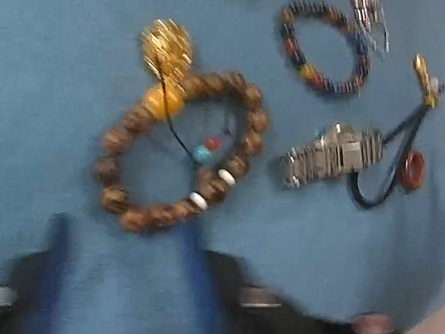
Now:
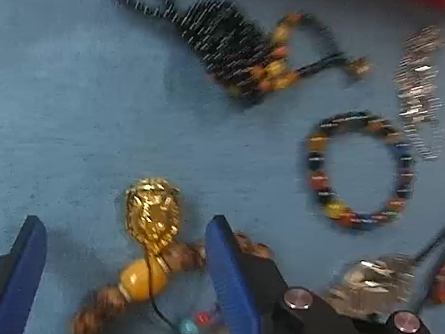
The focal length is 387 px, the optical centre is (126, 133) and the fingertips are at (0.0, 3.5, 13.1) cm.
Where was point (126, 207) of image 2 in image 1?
[144, 44]
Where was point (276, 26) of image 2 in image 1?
out of view
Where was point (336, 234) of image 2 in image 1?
[311, 94]
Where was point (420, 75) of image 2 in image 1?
out of view
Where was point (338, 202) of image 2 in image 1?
[309, 67]
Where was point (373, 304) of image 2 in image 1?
[352, 160]
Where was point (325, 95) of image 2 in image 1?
out of view
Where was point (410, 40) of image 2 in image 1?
out of view
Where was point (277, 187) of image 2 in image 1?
[260, 46]
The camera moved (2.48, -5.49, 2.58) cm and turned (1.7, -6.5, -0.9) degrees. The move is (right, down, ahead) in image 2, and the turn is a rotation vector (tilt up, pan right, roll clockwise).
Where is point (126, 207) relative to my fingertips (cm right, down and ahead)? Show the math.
Match in image 1: (144, 44)
Lens distortion: small
Corrected for the turn = (144, 44) rotated by (-1.7, 6.5, 0.9) degrees = (189, 56)
Shift in y = 56 − 207 = -151 px
Pixels from centre = 56 − 133 = -77 px
Depth = (focal length × move down − pixels from centre × move ahead) / shift = (387 × (-5.49) − (-77) × 2.58) / (-151) = (-2124.63 − (-198.66)) / (-151) = -1925.97 / (-151) = 12.8 cm
Right of the camera = (x − centre x) × depth / focal length = (126 − 126) × 12.8 / 387 = 0.0 cm
Down from the camera = (y − centre y) × depth / focal length = (207 − 133) × 12.8 / 387 = 2.4 cm
Offset = (right, down, depth) − fingertips = (0.0, 2.4, 12.8) − (0.0, 3.5, 13.1) = (0.0, -1.1, -0.3) cm
Between the fingers? maybe
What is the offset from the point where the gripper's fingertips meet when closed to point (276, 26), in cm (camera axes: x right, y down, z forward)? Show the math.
Match in image 1: out of view, so can't triangulate
Estimated depth ≈ 14.3 cm
Right of the camera ≈ 6.0 cm
Down from the camera ≈ -4.3 cm
Offset = (right, down, depth) − fingertips = (6.0, -4.3, 14.3) − (0.0, 3.5, 13.1) = (6.0, -7.8, 1.2) cm
Between the fingers? no
